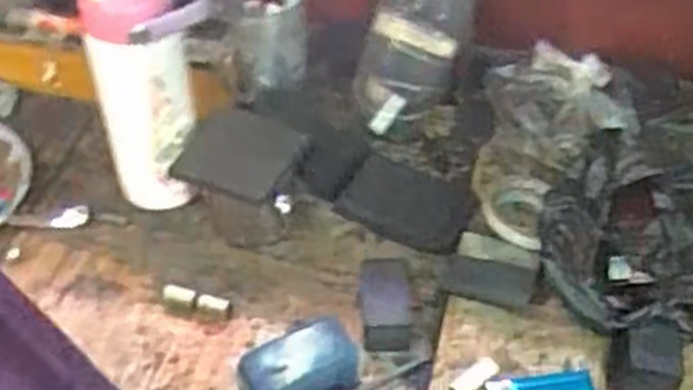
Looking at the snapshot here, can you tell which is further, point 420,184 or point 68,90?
point 68,90

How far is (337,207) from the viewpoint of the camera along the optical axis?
841 mm

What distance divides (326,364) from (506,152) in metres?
0.272

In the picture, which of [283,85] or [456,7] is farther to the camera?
[283,85]

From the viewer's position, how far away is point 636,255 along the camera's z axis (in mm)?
744

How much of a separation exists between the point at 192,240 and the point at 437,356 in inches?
9.66

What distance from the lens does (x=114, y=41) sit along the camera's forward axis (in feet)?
2.383

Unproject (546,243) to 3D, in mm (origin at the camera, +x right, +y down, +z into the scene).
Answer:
(163, 39, 751)

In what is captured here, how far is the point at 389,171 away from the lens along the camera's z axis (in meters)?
0.871

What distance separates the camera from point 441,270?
0.782 meters

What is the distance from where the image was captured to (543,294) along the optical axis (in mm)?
734

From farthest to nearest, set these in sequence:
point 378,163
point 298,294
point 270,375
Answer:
point 378,163 > point 298,294 > point 270,375

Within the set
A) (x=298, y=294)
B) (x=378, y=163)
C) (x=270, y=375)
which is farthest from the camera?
(x=378, y=163)

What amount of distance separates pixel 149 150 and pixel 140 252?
90 millimetres

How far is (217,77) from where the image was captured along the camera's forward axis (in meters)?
0.906

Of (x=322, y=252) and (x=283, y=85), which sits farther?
(x=283, y=85)

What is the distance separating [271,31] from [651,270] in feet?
1.331

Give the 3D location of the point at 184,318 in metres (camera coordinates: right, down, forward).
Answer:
(-0.130, 0.100, 0.767)

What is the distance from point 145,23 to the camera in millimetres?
703

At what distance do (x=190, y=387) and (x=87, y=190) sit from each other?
228mm

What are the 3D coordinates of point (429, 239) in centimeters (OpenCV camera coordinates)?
(7.2, 3.8, 80.7)

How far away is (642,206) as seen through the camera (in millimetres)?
748

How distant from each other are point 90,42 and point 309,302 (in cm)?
26.6
